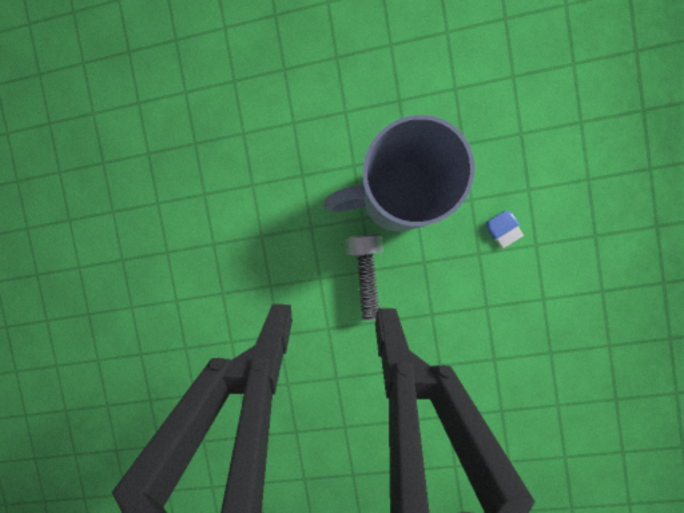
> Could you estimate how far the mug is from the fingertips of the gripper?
0.208 m.
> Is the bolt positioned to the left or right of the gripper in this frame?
Right.
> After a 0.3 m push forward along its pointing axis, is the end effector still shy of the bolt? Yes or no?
No.
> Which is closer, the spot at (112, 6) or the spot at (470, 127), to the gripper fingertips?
The spot at (470, 127).
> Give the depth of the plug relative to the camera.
0.278 m.
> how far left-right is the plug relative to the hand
Right 0.167 m.
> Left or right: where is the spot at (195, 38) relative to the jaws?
Left.
